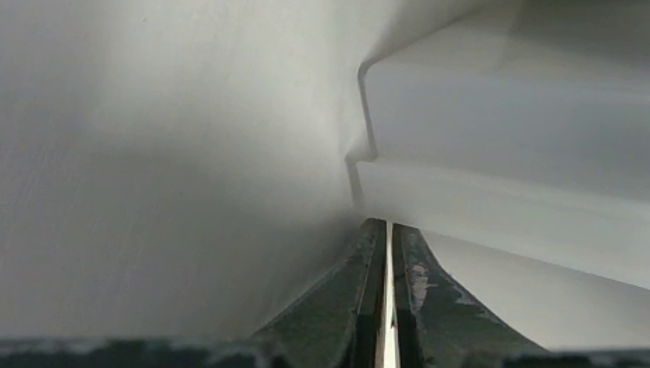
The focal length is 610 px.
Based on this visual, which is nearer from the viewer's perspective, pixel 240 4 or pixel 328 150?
pixel 240 4

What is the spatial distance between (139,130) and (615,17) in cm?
11.2

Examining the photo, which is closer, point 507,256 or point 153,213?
point 153,213

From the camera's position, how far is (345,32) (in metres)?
0.135

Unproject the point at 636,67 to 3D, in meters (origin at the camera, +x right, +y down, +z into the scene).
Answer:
(0.058, -0.021, 0.105)

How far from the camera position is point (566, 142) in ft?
0.356

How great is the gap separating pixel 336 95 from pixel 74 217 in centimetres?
6.1

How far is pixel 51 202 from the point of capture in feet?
0.320

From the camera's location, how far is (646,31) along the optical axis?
12.3 cm

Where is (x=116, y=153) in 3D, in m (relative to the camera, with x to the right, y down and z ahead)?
(-0.034, -0.005, 0.103)

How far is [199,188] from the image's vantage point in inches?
4.56

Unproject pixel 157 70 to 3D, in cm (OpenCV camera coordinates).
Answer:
(-2.8, -1.9, 10.5)

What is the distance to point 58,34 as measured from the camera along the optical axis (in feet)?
0.307

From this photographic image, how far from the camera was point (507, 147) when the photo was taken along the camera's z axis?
11.8 centimetres

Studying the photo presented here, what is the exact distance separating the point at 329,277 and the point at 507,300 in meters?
0.053

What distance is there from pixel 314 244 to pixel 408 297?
5.0 cm

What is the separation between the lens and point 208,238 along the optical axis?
119mm

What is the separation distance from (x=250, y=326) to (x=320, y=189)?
3.3 cm

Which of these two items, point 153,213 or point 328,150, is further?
point 328,150

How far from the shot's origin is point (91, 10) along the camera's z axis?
96 mm

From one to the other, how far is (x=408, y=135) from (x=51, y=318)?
0.254 ft
